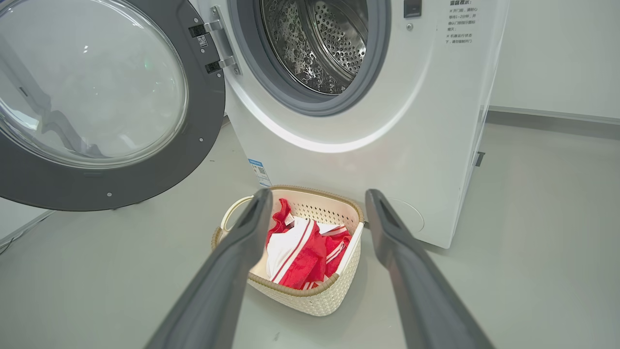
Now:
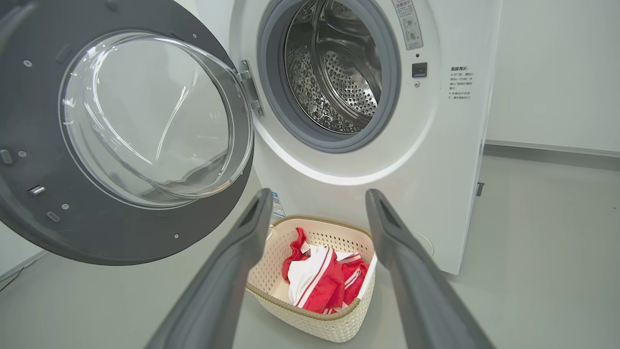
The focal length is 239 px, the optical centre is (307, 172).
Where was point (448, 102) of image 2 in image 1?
[445, 47]
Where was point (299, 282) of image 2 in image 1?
[277, 255]
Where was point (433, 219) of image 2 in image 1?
[424, 189]
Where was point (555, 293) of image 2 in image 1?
[552, 270]
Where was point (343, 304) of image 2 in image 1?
[324, 278]
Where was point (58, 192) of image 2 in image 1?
out of view
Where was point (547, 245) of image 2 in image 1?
[546, 218]
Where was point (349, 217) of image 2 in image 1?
[334, 187]
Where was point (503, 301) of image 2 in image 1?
[494, 276]
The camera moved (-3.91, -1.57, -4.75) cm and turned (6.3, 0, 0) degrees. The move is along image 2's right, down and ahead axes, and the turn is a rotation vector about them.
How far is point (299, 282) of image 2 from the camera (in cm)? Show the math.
In image 1: (277, 255)
Lens distortion: small
Without the rotation = (277, 255) rotated by (-6.3, 0, 0) degrees = (276, 286)
Disparity in x = 276 − 299 = -23 px
Pixels from centre = 276 − 307 = -31 px
Depth = (focal length × move right − pixels from centre × move ahead) ÷ disparity = (239 × (-3.91) − (-31) × (-4.75)) ÷ (-23) = (-934.49 − 147.25) ÷ (-23) = -1081.74 ÷ (-23) = 47.0 cm
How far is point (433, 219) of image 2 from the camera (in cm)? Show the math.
In image 1: (424, 189)
Lens distortion: small
Without the rotation = (424, 189) rotated by (-6.3, 0, 0) degrees = (426, 216)
Disparity in x = 426 − 433 = -7 px, too small to triangulate
Depth by eye ≈ 46.5 cm
